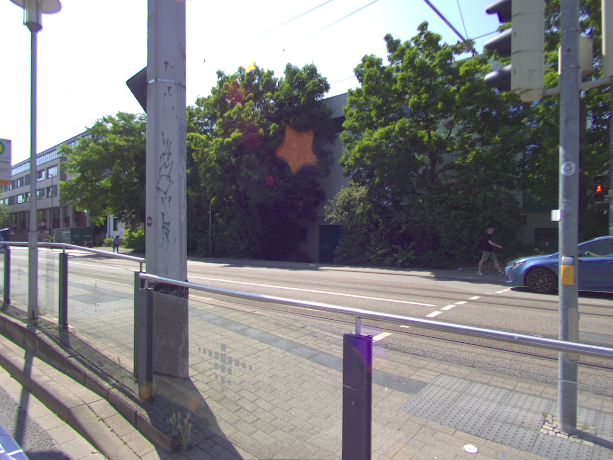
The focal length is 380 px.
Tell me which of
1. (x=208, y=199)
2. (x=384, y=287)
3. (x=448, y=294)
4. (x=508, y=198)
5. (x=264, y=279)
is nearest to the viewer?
(x=448, y=294)

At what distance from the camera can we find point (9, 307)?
6.09 m

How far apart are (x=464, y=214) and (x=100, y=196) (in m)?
29.8

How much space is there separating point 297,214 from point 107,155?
15.4m

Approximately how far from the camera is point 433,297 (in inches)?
325

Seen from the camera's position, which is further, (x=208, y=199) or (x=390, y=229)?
(x=208, y=199)

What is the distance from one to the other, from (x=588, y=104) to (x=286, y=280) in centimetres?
923

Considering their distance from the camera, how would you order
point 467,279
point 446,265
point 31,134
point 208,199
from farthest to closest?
point 208,199
point 446,265
point 467,279
point 31,134

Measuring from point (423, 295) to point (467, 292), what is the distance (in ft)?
4.30

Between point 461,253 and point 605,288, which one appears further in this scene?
point 461,253

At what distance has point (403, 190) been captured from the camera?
64.0 ft

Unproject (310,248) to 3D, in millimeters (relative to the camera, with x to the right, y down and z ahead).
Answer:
(318, 1303, 28288)

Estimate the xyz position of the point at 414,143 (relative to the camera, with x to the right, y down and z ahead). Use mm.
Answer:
(4207, -3258, 15135)

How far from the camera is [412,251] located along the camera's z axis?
1673 centimetres

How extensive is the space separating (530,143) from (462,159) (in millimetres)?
3998

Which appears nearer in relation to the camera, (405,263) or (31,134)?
(31,134)

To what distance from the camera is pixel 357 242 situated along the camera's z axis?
1843 cm

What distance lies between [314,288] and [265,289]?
1.18 meters

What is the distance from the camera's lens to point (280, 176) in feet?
75.7

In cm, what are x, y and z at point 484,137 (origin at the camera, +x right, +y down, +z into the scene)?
(657, -333, 1450)

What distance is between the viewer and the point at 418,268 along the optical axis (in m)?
16.7

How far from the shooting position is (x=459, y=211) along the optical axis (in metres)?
15.1

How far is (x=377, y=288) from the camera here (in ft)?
30.9
